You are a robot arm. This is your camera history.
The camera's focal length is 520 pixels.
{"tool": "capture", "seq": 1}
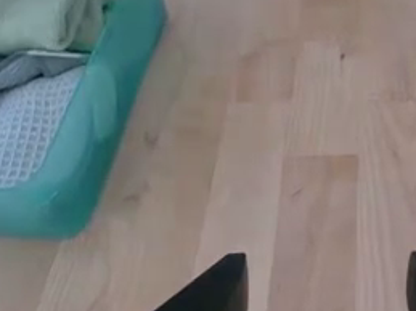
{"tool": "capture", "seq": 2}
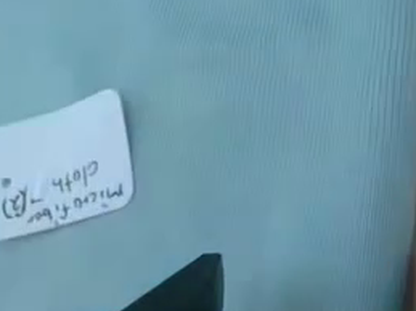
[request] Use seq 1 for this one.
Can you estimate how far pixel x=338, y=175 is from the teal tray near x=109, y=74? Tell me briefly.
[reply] Estimated: 0.171 meters.
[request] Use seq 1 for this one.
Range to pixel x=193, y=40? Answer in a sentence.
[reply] The depth is 0.441 meters.
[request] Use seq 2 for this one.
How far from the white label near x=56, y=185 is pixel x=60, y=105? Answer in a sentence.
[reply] I get 0.027 meters.
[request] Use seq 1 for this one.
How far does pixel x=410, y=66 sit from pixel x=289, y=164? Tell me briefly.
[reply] Roughly 0.116 meters in a straight line.
